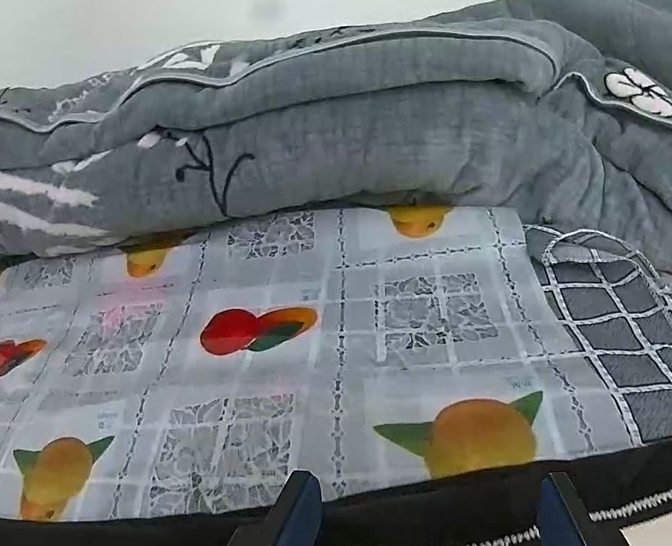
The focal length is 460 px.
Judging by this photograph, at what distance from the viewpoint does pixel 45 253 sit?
0.407 m

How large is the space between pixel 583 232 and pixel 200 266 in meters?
0.311

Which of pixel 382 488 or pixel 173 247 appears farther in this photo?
pixel 173 247

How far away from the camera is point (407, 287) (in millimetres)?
333

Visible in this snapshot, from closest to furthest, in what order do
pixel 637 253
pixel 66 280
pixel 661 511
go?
pixel 661 511 < pixel 637 253 < pixel 66 280

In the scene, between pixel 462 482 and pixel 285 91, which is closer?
pixel 462 482

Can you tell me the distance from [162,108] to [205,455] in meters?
0.295

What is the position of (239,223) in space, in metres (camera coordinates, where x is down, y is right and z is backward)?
(-0.046, -0.088, -0.411)

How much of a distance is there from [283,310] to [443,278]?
0.387 ft

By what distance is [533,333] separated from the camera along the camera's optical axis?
269 millimetres

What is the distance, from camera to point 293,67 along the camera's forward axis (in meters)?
0.341

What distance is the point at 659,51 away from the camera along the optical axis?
33.6cm

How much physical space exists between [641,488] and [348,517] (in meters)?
0.109

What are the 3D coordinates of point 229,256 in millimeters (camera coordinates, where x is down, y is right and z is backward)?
(-16, -91, -389)

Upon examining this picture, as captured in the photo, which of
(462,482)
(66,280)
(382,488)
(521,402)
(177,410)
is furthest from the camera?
(66,280)

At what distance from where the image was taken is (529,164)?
0.335m

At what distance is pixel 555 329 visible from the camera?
0.889ft

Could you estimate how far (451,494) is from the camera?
0.150 metres

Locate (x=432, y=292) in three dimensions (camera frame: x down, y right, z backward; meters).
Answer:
(0.013, 0.068, -0.324)

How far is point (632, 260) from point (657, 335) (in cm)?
8.4

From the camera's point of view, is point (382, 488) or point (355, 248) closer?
point (382, 488)

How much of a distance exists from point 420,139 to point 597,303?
179mm

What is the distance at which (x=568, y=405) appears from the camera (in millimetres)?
202
